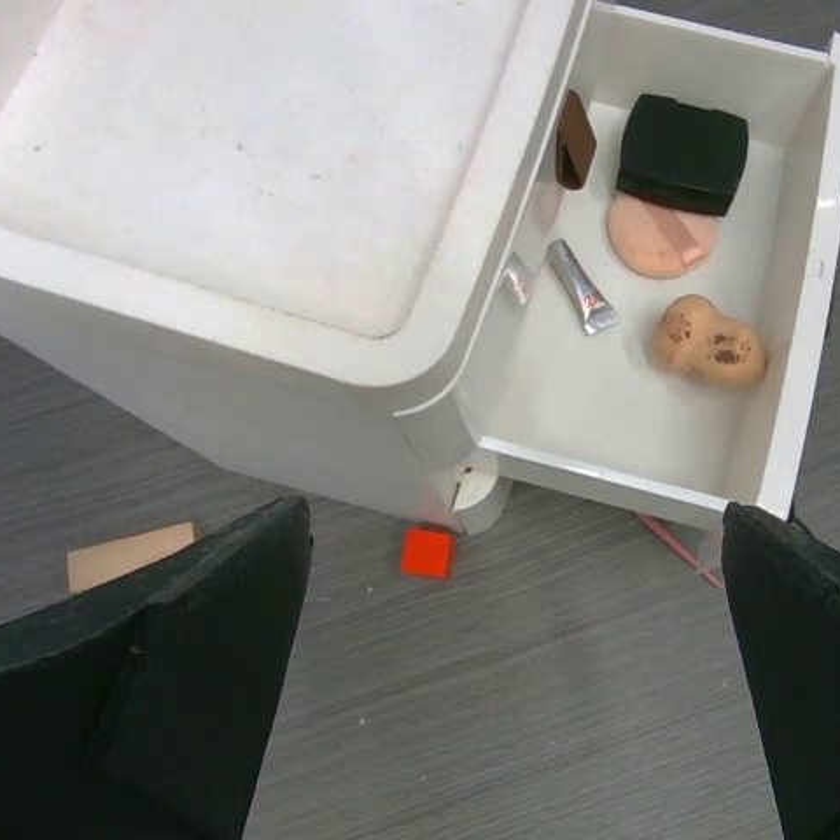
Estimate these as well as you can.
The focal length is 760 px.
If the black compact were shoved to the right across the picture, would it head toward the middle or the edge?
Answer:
The edge.
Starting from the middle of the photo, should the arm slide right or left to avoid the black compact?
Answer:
Left.
